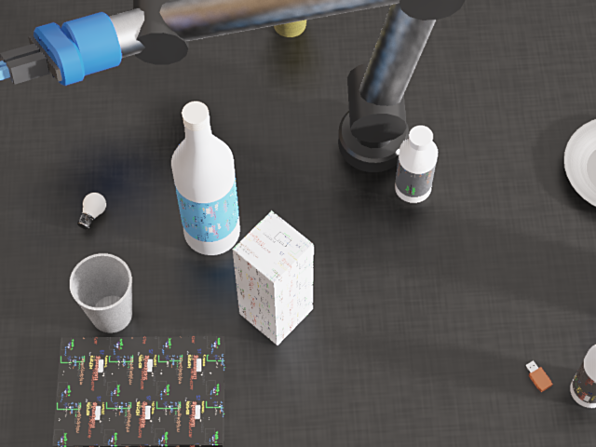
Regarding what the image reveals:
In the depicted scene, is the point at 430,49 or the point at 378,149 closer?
the point at 378,149

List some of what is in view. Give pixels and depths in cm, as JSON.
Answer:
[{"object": "bulb", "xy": [91, 209], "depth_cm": 173.0}, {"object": "plug", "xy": [538, 376], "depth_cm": 163.9}]

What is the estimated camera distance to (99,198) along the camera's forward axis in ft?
5.69

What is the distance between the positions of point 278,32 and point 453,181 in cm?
34.8

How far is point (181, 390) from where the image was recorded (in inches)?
63.59

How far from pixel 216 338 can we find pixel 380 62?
40.8 centimetres

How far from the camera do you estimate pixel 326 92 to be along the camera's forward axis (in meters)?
1.84

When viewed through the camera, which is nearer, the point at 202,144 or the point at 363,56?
the point at 202,144

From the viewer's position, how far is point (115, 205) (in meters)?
1.76

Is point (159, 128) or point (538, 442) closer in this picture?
point (538, 442)

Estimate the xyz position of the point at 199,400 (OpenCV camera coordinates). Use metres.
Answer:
(-0.123, 0.222, 1.609)

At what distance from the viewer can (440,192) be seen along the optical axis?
5.806 feet

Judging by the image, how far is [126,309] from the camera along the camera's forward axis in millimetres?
1628

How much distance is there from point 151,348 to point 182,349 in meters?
0.04

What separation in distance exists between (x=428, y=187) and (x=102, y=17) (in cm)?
48.9

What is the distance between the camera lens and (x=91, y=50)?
1.64 meters

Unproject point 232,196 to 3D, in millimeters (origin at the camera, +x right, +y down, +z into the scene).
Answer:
(-83, -35, 1624)

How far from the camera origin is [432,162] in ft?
5.51
